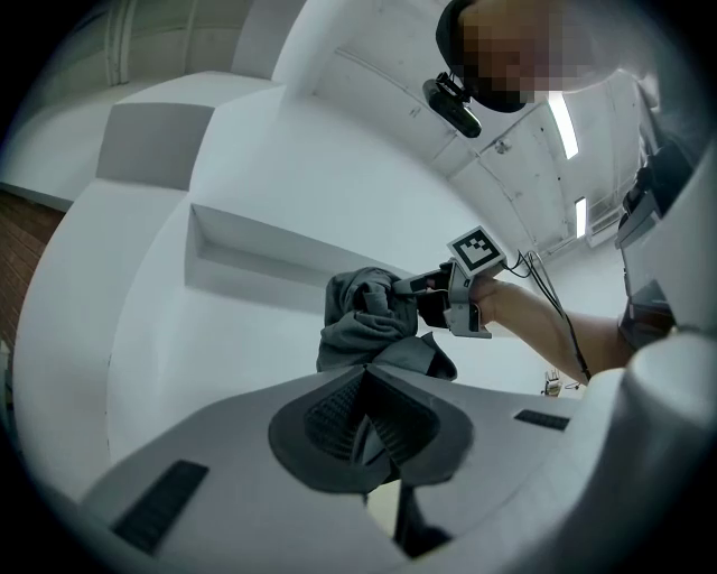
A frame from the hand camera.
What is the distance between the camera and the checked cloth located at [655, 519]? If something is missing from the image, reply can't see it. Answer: can't see it
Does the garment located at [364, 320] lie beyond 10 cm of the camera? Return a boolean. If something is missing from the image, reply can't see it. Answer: True
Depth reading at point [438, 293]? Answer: 27.7 cm, roughly.
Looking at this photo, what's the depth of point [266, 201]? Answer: The depth is 37.3 cm.
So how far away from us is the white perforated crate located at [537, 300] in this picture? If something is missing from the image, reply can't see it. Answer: can't see it
